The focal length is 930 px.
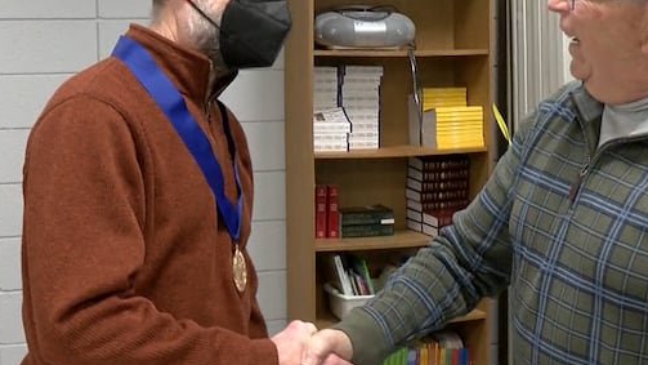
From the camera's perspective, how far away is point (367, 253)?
4.10 metres

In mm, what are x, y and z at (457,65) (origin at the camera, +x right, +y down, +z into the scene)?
(592, -518, 4094)

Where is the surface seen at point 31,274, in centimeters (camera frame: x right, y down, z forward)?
(-48, 15, 153)

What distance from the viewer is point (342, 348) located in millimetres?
1902

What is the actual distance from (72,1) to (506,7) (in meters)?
1.85

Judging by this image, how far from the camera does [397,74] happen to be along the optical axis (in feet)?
13.3

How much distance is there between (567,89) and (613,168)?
0.24m

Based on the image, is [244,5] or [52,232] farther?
[244,5]

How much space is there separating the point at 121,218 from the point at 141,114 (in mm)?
210

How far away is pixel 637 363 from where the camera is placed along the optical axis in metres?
1.48

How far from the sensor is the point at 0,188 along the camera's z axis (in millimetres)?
3540

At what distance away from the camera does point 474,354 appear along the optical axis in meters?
4.04

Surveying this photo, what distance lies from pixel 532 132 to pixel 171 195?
69cm

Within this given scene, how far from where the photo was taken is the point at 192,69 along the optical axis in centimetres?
176

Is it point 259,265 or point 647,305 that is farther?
point 259,265

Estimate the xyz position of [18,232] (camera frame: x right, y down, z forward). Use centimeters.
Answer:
(-119, 20, 361)

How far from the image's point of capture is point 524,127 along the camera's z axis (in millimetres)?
1819

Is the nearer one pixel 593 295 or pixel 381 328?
pixel 593 295

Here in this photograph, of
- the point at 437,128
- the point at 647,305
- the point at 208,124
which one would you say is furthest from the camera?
the point at 437,128

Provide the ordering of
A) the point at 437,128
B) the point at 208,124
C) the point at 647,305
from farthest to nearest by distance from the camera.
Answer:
1. the point at 437,128
2. the point at 208,124
3. the point at 647,305

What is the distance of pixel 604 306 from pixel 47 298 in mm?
899

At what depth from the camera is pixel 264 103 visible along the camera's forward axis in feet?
12.6

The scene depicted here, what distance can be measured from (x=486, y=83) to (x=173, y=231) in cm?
247
